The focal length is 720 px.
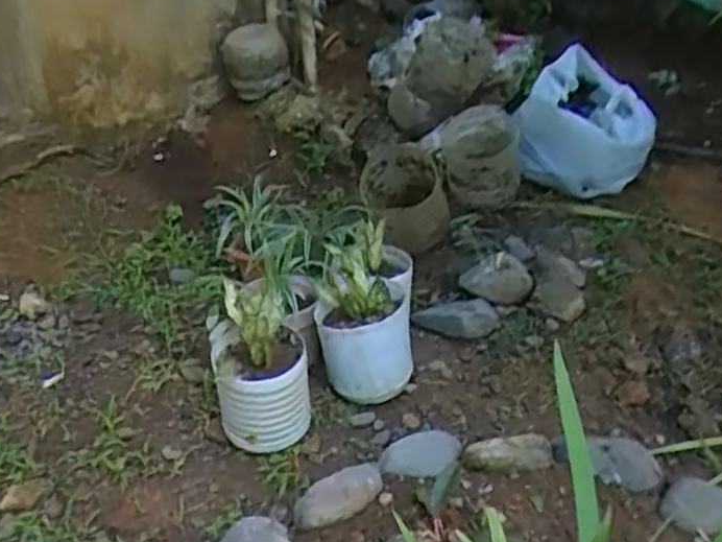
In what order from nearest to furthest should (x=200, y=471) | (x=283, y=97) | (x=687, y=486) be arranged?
(x=687, y=486) < (x=200, y=471) < (x=283, y=97)

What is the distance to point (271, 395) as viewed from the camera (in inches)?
43.93

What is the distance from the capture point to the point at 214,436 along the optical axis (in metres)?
1.24

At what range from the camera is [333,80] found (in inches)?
87.66

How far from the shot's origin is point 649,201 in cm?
160.4

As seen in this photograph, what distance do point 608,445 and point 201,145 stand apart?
1251mm

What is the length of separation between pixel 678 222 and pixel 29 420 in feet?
4.34

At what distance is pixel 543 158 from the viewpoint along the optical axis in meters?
1.60

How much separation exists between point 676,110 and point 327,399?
1.22 metres

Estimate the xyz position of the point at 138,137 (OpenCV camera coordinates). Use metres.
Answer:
(-0.631, -0.378, 2.033)

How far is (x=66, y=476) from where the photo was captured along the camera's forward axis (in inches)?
45.51

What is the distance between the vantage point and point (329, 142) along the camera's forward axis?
74.76 inches

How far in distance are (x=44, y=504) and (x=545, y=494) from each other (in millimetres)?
746

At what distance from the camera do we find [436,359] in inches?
52.93

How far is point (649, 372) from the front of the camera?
1260 mm

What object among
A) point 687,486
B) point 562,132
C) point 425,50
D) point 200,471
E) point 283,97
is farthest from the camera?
point 283,97

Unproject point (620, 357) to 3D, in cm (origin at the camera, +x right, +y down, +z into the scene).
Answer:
(46.6, 15.6, 130.1)

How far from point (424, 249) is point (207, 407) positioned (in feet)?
1.89

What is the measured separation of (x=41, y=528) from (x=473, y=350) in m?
0.78

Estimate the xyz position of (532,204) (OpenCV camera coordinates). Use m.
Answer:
(0.401, -0.156, 1.689)

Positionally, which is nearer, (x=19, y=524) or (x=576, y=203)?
(x=19, y=524)

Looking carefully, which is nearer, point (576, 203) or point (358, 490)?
point (358, 490)

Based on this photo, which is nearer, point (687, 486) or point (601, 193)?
point (687, 486)
